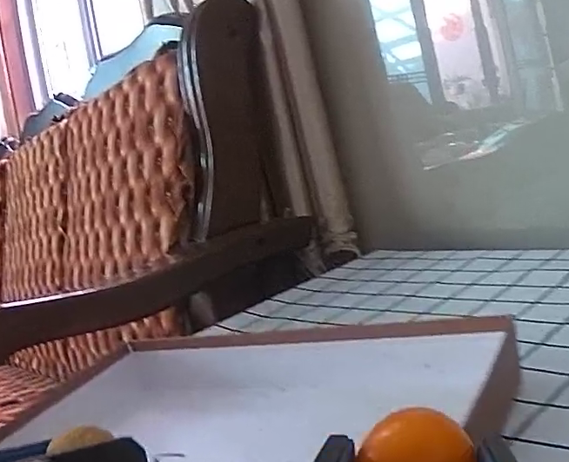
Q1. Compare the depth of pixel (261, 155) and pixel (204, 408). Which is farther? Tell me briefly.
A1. Of the two, pixel (261, 155) and pixel (204, 408), the farther is pixel (261, 155).

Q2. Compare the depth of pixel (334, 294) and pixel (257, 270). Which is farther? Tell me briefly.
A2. Of the two, pixel (334, 294) and pixel (257, 270), the farther is pixel (257, 270).

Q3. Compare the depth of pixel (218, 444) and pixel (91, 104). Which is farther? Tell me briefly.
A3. Of the two, pixel (218, 444) and pixel (91, 104), the farther is pixel (91, 104).

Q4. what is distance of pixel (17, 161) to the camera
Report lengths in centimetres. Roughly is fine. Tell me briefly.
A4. Looking through the camera, pixel (17, 161) is about 151 centimeters away.

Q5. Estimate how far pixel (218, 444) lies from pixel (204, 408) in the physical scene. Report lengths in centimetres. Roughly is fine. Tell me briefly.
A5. The estimated distance from pixel (218, 444) to pixel (204, 408) is 7 centimeters.

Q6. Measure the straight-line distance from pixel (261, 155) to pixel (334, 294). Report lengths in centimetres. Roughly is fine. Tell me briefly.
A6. Pixel (261, 155) and pixel (334, 294) sit about 30 centimeters from each other.

